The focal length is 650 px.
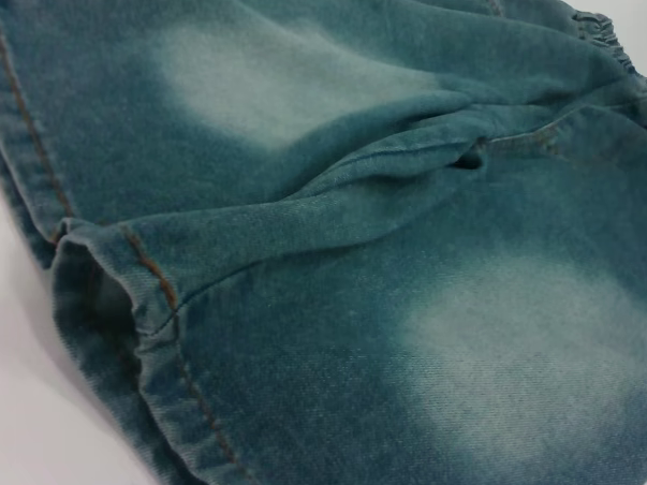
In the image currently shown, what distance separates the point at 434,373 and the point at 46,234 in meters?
0.16

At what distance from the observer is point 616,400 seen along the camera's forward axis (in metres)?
0.29

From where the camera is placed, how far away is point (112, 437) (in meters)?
0.21

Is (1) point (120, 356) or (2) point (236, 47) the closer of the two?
(1) point (120, 356)

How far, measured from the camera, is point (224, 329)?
0.777 ft

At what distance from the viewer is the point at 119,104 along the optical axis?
0.961 feet

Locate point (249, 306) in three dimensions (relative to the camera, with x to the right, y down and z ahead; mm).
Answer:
(-28, 25, 250)

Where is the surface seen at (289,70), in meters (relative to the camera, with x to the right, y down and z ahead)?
(-0.019, -0.095, 0.361)

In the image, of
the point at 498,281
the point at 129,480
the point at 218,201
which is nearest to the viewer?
the point at 129,480

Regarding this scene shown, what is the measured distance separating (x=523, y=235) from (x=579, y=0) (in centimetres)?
38.8

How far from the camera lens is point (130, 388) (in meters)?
0.21

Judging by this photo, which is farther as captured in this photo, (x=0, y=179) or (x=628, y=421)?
(x=628, y=421)

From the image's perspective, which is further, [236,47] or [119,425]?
[236,47]

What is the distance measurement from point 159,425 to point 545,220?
24.6 cm

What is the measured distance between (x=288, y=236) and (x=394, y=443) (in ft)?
0.28

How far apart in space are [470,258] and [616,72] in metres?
0.24

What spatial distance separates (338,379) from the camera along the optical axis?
0.25 meters

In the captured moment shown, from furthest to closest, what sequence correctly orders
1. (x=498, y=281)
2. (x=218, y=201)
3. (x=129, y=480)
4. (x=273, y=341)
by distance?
(x=498, y=281)
(x=218, y=201)
(x=273, y=341)
(x=129, y=480)

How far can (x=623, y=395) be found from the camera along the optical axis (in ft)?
0.97

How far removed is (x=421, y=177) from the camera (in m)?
0.32

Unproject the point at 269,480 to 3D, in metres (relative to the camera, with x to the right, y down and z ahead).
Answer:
(-0.017, 0.077, 0.213)

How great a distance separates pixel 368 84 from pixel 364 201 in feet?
0.38

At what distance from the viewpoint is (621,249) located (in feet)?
1.25
